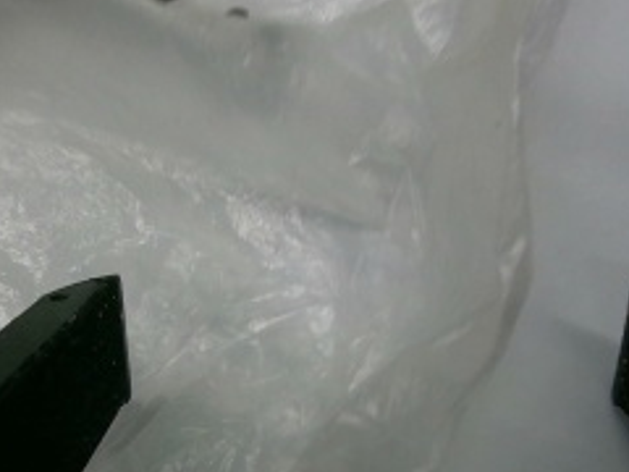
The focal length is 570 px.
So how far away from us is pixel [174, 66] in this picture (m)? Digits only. 0.155
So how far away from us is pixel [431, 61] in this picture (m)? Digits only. 0.145
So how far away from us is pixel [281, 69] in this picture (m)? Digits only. 0.149
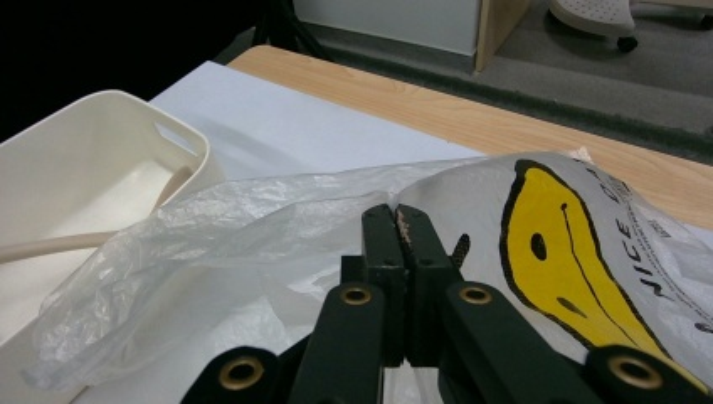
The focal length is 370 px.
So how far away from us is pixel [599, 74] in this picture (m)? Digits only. 1.318
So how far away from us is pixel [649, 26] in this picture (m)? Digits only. 1.454
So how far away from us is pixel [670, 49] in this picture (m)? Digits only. 1.344
